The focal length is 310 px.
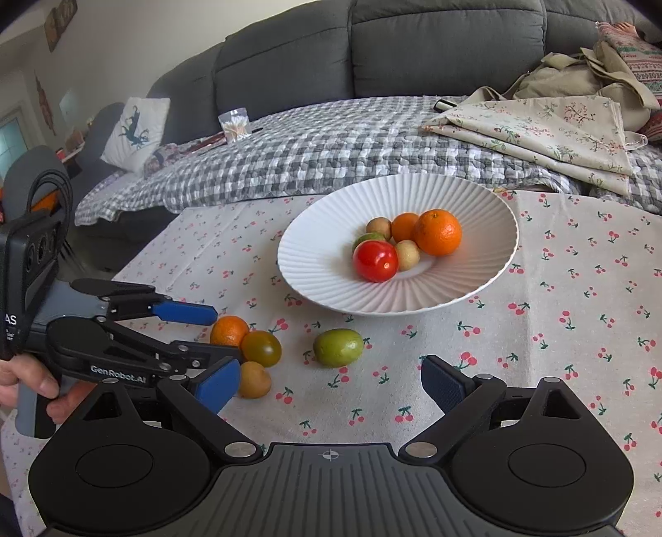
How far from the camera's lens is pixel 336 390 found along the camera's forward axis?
0.664 ft

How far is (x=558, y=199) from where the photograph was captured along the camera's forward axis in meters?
0.262

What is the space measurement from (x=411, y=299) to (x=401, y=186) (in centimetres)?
17.1

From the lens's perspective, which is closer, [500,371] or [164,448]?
[164,448]

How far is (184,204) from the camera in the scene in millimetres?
576

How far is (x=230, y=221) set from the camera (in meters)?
0.465

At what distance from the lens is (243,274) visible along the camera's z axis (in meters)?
0.337

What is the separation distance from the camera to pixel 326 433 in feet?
0.586

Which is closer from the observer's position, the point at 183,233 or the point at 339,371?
the point at 339,371

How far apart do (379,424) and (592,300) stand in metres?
0.196

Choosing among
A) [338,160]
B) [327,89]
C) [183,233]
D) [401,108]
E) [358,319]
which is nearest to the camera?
[358,319]

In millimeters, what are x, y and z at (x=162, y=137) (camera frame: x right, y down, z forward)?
(-769, -675, 1131)

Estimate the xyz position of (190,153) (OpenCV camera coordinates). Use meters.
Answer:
(-0.473, -0.443, 0.882)

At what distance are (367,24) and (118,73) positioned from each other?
5.578 ft

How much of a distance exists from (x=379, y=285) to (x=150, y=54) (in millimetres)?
1895

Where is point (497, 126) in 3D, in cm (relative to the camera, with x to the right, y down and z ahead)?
(21.6, -20.9, 32.3)

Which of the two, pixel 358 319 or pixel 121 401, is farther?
pixel 358 319

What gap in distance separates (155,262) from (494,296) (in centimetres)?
46.4

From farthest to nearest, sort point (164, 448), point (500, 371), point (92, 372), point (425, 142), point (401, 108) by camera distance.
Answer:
point (401, 108)
point (425, 142)
point (500, 371)
point (92, 372)
point (164, 448)

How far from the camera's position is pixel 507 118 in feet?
1.224

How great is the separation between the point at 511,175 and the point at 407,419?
302 mm

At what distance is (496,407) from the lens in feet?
0.235

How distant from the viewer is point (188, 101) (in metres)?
1.041
